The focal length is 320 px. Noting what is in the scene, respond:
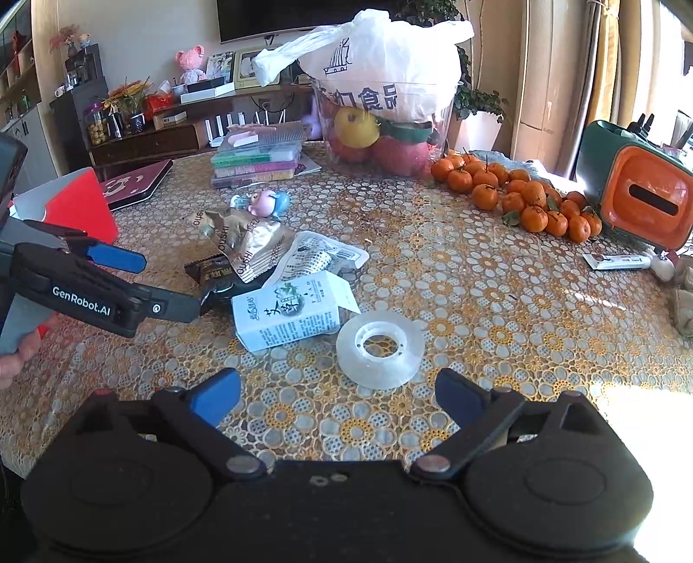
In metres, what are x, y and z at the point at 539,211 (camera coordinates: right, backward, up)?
(0.226, -0.309, 0.103)

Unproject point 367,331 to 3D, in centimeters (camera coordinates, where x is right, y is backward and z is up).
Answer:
(1.8, -22.2, -2.0)

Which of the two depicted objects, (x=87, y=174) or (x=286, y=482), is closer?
(x=286, y=482)

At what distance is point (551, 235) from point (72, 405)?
1.685 feet

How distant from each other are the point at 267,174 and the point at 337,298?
0.301 metres

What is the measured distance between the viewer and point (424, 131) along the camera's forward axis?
1.236 feet

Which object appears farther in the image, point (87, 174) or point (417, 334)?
point (87, 174)

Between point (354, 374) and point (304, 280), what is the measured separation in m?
0.071

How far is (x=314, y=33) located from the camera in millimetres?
311

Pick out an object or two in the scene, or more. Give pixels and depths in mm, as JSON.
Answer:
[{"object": "carton", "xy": [288, 316], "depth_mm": 204}, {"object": "red box", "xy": [74, 208], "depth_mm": 272}, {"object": "tape roll", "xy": [381, 349], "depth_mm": 222}]

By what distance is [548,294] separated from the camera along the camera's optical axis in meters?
0.253

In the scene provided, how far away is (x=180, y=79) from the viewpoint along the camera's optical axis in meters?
1.534

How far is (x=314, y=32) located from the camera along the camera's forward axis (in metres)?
0.318

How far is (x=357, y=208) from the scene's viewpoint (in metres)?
0.370

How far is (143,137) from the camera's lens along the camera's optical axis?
1.626 meters

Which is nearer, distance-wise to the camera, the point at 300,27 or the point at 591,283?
the point at 591,283

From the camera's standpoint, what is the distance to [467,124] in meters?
1.260

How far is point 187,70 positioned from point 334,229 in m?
2.055
